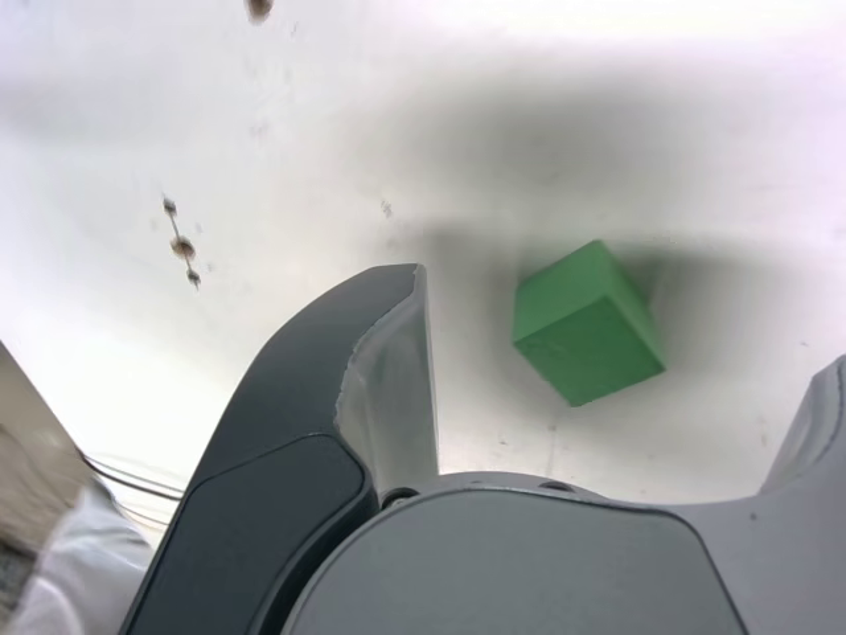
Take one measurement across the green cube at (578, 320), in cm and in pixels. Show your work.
Physical size ≈ 5.4 cm
Endpoints: (548, 268), (618, 389)
Size in the image = √((618 − 548)² + (389 − 268)²) = 140 px
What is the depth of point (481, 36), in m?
0.167
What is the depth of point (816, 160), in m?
0.169
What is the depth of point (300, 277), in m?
0.242
